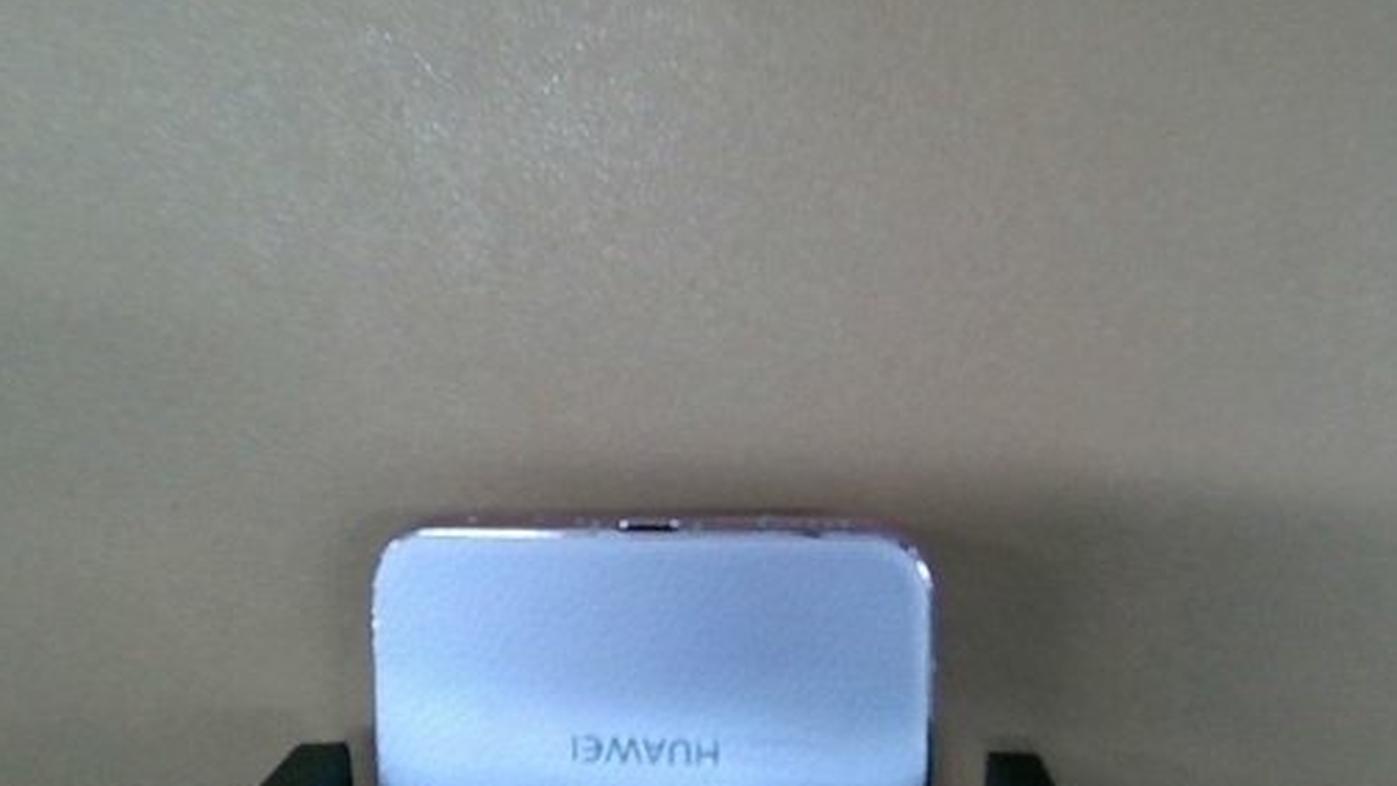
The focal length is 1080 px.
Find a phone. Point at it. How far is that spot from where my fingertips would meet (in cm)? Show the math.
Where the fingertips would meet: pixel (680, 779), depth: about 16.4 cm
Phone: pixel (654, 723), depth: about 14.2 cm
Forward = object depth - fingertip depth = 14.2 - 16.4 = -2.2 cm
Right of the fingertips: about -0.2 cm
Down from the fingertips: about -1.5 cm
Distance = sqrt(forward^2 + right^2 + down^2) = sqrt((-2.2)^2 + (-0.2)^2 + (-1.5)^2) = 2.7 cm
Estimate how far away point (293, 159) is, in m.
0.154
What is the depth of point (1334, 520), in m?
0.155
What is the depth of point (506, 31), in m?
0.153
